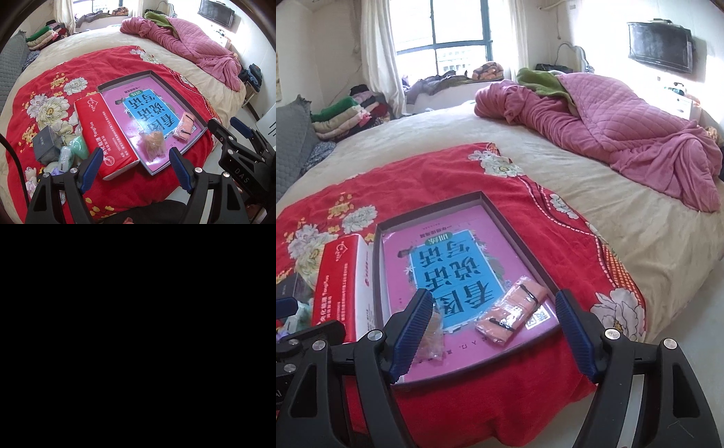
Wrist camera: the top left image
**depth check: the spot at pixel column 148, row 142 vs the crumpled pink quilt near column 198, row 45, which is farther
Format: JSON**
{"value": "crumpled pink quilt near column 198, row 45"}

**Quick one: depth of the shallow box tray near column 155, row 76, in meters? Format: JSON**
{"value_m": 0.382}

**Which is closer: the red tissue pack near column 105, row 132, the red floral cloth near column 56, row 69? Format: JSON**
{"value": "red tissue pack"}

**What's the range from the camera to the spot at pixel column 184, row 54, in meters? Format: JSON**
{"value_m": 0.579}

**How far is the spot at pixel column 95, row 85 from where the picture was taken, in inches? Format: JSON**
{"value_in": 14.3}

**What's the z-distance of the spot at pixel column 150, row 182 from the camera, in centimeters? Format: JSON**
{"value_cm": 21.1}

